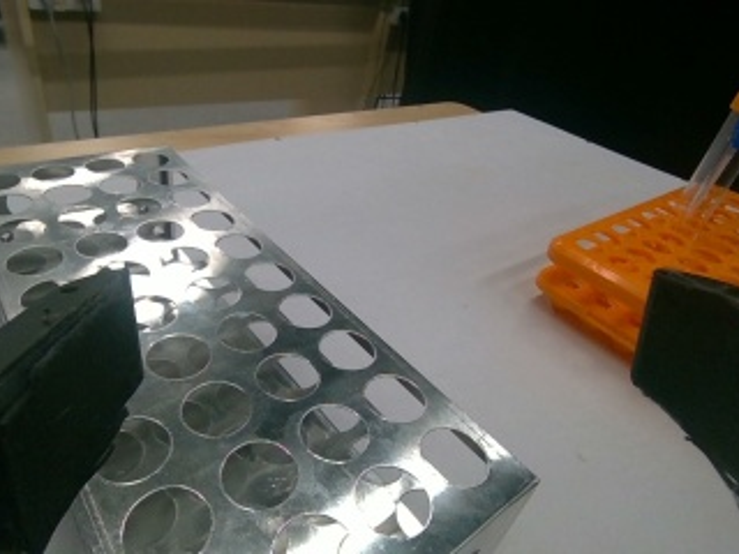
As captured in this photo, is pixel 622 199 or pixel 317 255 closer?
pixel 317 255

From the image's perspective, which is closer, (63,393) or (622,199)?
(63,393)

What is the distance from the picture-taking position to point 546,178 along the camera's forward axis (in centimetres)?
53.5

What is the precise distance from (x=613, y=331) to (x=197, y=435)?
252 millimetres

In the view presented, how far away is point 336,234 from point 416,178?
14.3cm

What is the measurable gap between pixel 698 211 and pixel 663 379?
35.7cm

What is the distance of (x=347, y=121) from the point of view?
64.6cm

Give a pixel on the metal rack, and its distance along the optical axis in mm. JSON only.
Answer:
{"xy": [225, 356], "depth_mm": 153}

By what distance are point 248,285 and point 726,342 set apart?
14.4 centimetres

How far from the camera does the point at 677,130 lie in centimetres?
112.1

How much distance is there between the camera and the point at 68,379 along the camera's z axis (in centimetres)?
6.5

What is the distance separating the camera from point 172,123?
205.0 centimetres

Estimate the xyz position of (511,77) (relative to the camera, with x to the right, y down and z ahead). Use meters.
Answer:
(0.405, -0.575, 1.469)

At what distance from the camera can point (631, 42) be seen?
1164 mm

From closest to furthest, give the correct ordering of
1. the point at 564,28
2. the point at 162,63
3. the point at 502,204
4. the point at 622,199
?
the point at 502,204 → the point at 622,199 → the point at 564,28 → the point at 162,63

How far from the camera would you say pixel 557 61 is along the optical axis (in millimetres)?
1334

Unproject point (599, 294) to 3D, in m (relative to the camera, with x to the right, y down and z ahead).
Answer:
(0.137, 0.010, 0.312)

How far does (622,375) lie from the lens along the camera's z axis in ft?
0.967
